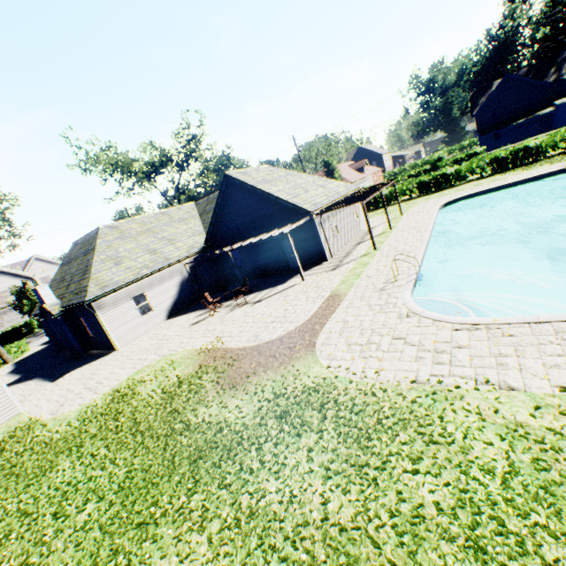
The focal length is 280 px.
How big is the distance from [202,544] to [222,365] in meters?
5.91

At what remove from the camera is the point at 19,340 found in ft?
128

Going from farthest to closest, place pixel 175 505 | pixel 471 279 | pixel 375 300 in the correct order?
1. pixel 471 279
2. pixel 375 300
3. pixel 175 505

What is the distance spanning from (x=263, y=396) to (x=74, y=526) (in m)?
4.64

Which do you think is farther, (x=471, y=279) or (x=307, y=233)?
(x=307, y=233)

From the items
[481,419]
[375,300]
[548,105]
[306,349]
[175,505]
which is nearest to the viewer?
[481,419]

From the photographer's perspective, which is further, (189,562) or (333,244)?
(333,244)

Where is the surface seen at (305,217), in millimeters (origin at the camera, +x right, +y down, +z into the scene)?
(1470, -4296, 18453)

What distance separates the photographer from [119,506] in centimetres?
598

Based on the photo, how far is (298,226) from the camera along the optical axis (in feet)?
62.3

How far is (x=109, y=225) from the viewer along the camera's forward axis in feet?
73.3

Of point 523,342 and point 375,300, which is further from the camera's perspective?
point 375,300

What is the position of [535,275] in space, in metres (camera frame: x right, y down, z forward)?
(11.45, -0.34, 12.84)

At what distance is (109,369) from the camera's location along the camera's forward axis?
47.5 feet

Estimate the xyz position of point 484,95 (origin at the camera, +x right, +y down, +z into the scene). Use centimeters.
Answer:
(3819, -3550, 5372)

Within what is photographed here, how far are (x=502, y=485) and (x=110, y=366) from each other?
641 inches

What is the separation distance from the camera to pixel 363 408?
6.04 metres

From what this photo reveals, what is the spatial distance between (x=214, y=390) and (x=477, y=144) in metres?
93.4

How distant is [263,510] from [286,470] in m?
0.81

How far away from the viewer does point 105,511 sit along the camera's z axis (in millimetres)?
5957

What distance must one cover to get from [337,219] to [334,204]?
5.15 ft

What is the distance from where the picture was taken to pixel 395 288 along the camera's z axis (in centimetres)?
1115

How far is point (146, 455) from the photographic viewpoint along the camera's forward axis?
282 inches
